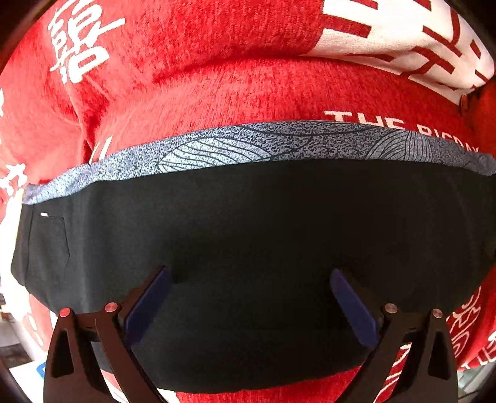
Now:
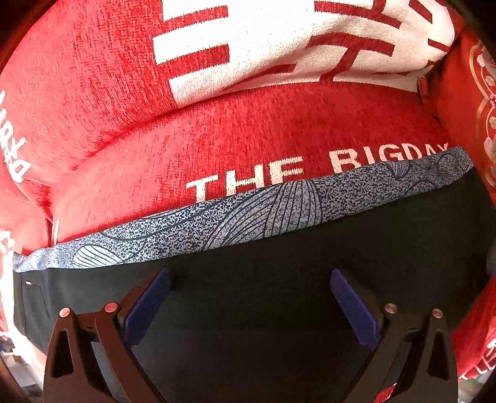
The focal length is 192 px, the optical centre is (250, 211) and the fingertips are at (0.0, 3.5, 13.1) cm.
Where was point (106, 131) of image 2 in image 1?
[237, 44]
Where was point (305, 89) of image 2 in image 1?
[391, 78]
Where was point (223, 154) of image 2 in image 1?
[351, 100]
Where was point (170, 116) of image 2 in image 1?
[288, 59]
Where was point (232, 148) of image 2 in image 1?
[356, 99]
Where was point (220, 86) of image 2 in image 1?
[350, 51]
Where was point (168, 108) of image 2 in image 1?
[305, 49]
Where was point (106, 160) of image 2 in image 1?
[206, 77]
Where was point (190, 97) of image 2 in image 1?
[324, 49]
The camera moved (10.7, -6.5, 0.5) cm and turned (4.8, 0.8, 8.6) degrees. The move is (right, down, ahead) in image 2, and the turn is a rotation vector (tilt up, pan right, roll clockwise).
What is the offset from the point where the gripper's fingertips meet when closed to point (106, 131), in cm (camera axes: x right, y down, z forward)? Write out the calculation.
Match in image 1: (237, 44)
Lens distortion: too large to triangulate
Estimated depth ≈ 13.8 cm
Right of the camera ≈ -14.3 cm
Down from the camera ≈ -8.0 cm
Offset = (right, down, depth) − fingertips = (-14.3, -8.0, 13.8) − (0.0, 3.5, 13.1) = (-14.3, -11.5, 0.7) cm
Between the fingers? no
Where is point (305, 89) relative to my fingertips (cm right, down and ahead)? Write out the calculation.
Match in image 1: (391, 78)
Lens distortion: too large to triangulate
Estimated depth ≈ 17.6 cm
Right of the camera ≈ 6.1 cm
Down from the camera ≈ -13.6 cm
Offset = (right, down, depth) − fingertips = (6.1, -13.6, 17.6) − (0.0, 3.5, 13.1) = (6.1, -17.1, 4.5) cm
Between the fingers? no
